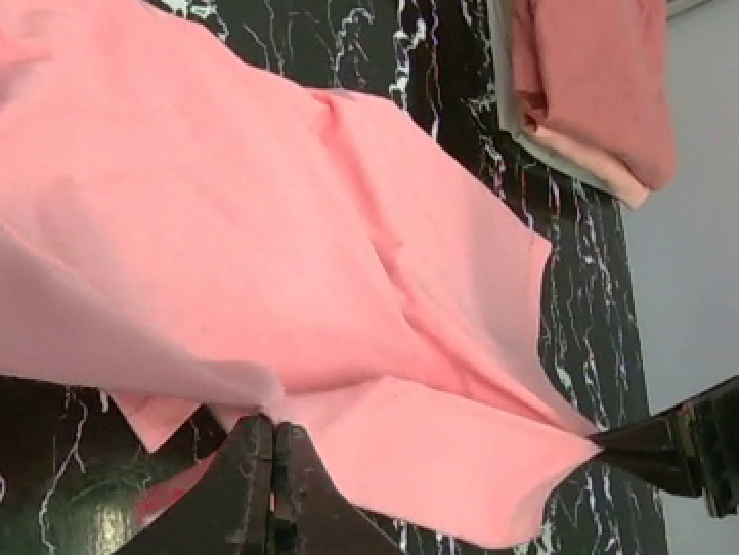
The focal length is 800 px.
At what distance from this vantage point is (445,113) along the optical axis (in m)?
0.696

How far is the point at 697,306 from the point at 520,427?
443mm

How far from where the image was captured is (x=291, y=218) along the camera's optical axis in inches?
18.79

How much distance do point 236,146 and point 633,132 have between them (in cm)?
44.9

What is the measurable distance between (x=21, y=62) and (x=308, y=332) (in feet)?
0.680

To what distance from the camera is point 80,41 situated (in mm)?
385

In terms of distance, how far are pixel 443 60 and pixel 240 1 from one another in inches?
9.17

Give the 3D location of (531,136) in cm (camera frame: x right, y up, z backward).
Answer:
(14.2, 12.4, -73.8)

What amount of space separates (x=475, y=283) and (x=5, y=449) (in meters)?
0.381

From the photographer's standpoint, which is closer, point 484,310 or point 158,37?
point 158,37

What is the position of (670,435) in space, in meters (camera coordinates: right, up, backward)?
(0.199, -0.105, -0.545)

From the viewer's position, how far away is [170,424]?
39.5 centimetres

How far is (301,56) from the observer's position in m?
0.566

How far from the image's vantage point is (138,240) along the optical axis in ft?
1.255

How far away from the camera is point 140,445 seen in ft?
1.285

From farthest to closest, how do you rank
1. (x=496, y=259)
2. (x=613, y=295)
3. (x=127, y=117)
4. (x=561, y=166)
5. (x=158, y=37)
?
(x=613, y=295)
(x=561, y=166)
(x=496, y=259)
(x=158, y=37)
(x=127, y=117)

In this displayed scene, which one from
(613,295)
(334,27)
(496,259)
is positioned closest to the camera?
(334,27)

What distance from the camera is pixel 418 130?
1.990ft

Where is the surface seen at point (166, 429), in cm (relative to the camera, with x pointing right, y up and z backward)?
(-10.3, -7.7, -39.5)

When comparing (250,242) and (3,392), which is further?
(250,242)

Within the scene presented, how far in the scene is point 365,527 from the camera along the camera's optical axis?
0.093 m

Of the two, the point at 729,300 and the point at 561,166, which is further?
the point at 729,300
